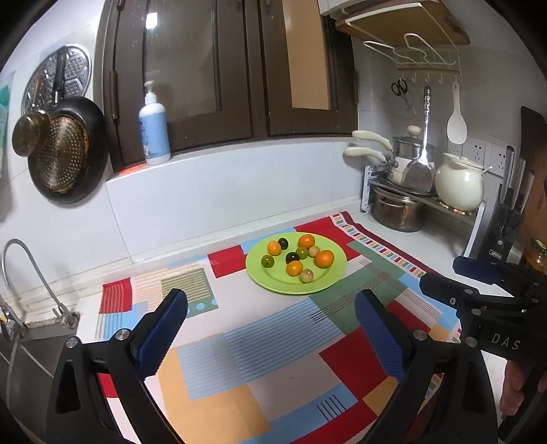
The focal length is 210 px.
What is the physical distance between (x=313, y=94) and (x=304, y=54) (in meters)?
0.146

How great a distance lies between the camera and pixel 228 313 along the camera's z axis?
354mm

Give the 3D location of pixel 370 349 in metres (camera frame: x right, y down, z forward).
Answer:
(0.152, 0.181, 0.259)

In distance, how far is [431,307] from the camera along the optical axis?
0.299 metres

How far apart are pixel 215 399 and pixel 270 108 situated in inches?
24.65

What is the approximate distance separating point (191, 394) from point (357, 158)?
2.395 feet

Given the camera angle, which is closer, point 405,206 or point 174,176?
point 174,176

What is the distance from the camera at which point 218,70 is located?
393mm

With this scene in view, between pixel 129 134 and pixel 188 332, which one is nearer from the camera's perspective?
pixel 188 332

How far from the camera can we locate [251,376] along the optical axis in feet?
0.799

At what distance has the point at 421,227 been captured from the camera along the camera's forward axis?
544 mm

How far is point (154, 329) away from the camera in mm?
72

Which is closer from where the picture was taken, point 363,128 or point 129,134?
point 129,134

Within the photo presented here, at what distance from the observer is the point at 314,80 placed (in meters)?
0.524

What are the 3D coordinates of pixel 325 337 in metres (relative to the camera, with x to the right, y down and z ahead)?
(0.086, 0.168, 0.293)

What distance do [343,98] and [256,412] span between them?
0.815m

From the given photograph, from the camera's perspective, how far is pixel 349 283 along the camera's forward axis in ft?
1.303
